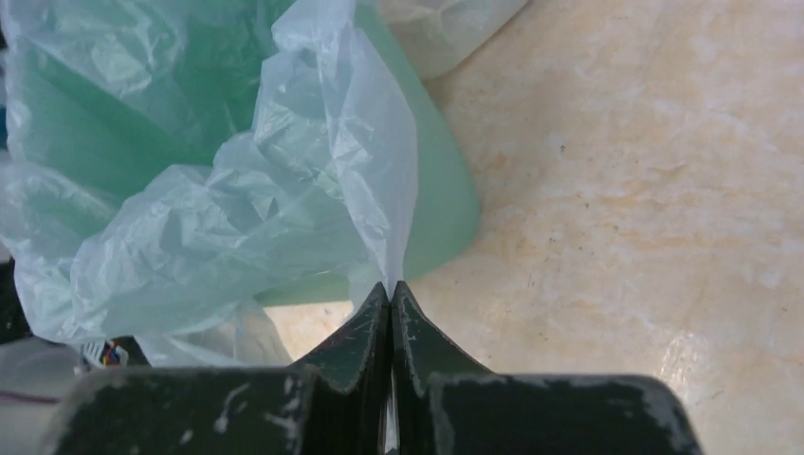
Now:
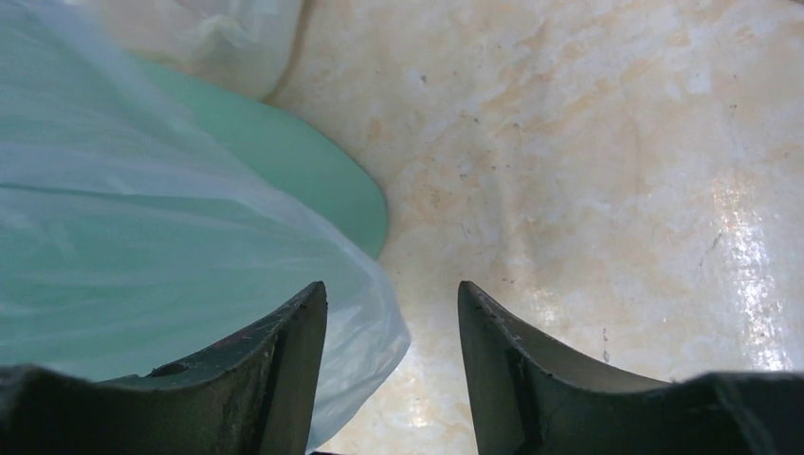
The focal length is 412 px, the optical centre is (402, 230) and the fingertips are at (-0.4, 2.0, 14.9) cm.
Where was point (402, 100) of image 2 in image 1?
[536, 153]
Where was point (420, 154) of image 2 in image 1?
[526, 203]
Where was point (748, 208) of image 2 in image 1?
[754, 384]
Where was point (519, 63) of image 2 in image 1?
[645, 183]
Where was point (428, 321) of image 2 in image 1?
[459, 332]
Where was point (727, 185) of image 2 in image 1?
[750, 360]
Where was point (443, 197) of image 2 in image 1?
[526, 246]
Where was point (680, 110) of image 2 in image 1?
[744, 289]
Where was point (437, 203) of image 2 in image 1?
[519, 248]
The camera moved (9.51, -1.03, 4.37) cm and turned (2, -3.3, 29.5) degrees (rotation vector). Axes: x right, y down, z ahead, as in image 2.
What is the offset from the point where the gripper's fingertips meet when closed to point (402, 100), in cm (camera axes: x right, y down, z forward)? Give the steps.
Match in image 1: (536, 153)
Lens distortion: small
Without the rotation = (536, 153) rotated by (-2, 3.3, -29.5) degrees = (508, 104)
Shift in x = 508 - 402 = 106 px
Pixels from centre = 508 - 402 = 106 px
Depth = (focal length · move right - pixels from centre · move ahead) / shift = (412 · 9.51 - 106 · 4.37) / 106 = (3918.12 - 463.22) / 106 = 3454.9 / 106 = 32.6 cm
Right of the camera = (x - centre x) · depth / focal length = (402 - 402) · 32.6 / 412 = 0.0 cm
Down from the camera = (y - centre y) · depth / focal length = (100 - 230) · 32.6 / 412 = -10.3 cm
Offset = (right, down, depth) - fingertips = (0.0, -10.3, 32.6) - (-0.4, 2.0, 14.9) = (0.4, -12.3, 17.7) cm
Would the fingertips close on that exact spot? no
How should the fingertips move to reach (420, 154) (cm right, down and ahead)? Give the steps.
Match in image 1: (526, 203)
Lens distortion: small
Without the rotation = (526, 203) rotated by (-2, 3.3, -29.5) degrees = (524, 152)
Shift in x = 524 - 420 = 104 px
Pixels from centre = 524 - 402 = 122 px
Depth = (focal length · move right - pixels from centre · move ahead) / shift = (412 · 9.51 - 122 · 4.37) / 104 = (3918.12 - 533.14) / 104 = 3384.98 / 104 = 32.5 cm
Right of the camera = (x - centre x) · depth / focal length = (420 - 402) · 32.5 / 412 = 1.4 cm
Down from the camera = (y - centre y) · depth / focal length = (154 - 230) · 32.5 / 412 = -6.0 cm
Offset = (right, down, depth) - fingertips = (1.4, -6.0, 32.5) - (-0.4, 2.0, 14.9) = (1.8, -8.0, 17.6) cm
Would the fingertips close on that exact spot? no
